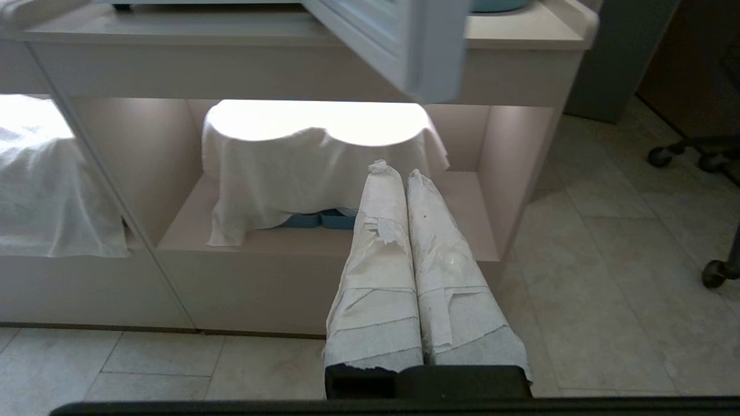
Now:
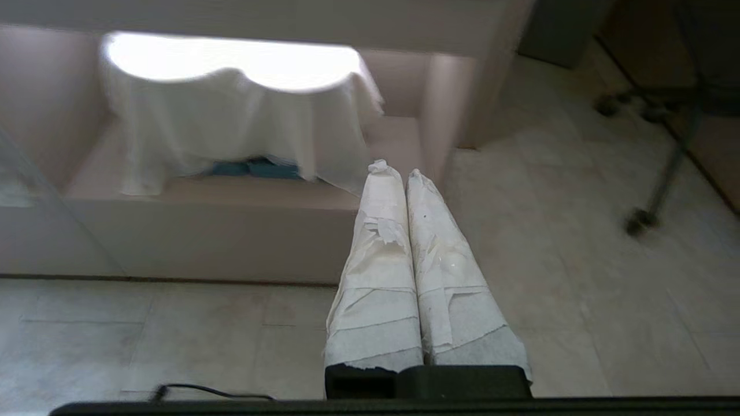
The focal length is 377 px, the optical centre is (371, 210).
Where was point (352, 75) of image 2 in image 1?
[424, 130]
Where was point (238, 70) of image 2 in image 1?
[322, 130]
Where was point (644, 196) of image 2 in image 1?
[718, 246]
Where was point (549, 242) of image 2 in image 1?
[618, 296]
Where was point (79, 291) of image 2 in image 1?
[151, 343]
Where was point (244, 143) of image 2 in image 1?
[322, 196]
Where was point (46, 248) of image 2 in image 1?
[130, 299]
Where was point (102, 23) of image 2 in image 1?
[224, 91]
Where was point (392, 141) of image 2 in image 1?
[455, 193]
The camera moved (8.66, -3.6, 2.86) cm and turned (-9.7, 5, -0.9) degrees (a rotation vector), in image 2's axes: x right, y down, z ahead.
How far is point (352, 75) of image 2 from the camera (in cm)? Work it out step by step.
Match in image 1: (424, 130)
Lens distortion: small
Corrected for the turn = (424, 130) rotated by (9.7, -5, 0.9) degrees = (394, 62)
Disparity in x = 394 − 352 = 42 px
Pixels from centre = 394 − 371 = 23 px
Depth = (focal length × move right − pixels from centre × move ahead) / disparity = (377 × 8.66 − 23 × 2.86) / 42 = (3264.82 − 65.78) / 42 = 3199.04 / 42 = 76.2 cm
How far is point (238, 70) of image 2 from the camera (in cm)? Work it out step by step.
Match in image 1: (322, 130)
Lens distortion: small
Corrected for the turn = (322, 130) rotated by (9.7, -5, 0.9) degrees = (286, 57)
Disparity in x = 286 − 238 = 48 px
Pixels from centre = 286 − 371 = -85 px
Depth = (focal length × move right − pixels from centre × move ahead) / disparity = (377 × 8.66 − (-85) × 2.86) / 48 = (3264.82 − (-243.1)) / 48 = 3507.92 / 48 = 73.1 cm
